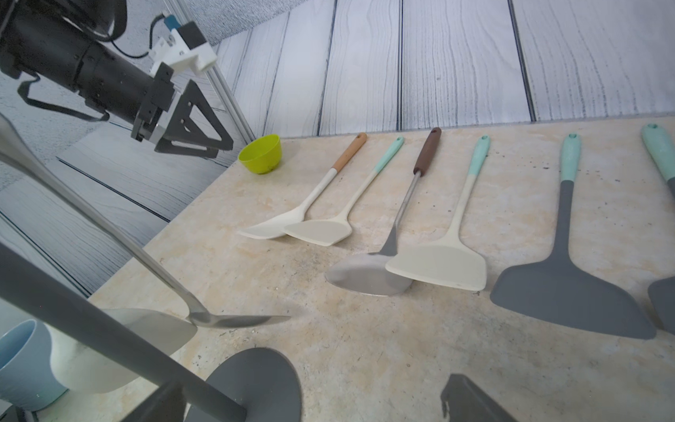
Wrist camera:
The surface at <17, 345> is farther from the camera than the surface at <147, 345> by 17.6 centimeters.
The camera is separated from the surface at <617, 172> by 33.3 centimeters.
The camera's distance to the surface at <357, 145> comes out to 56.1 centimeters.
The surface at <55, 396> lies at a distance from the surface at <147, 345> of about 35.9 centimeters.
The surface at <565, 293> has a depth from the camera of 23.5 centimeters.
The surface at <222, 271> sits 43.2 centimeters from the camera.
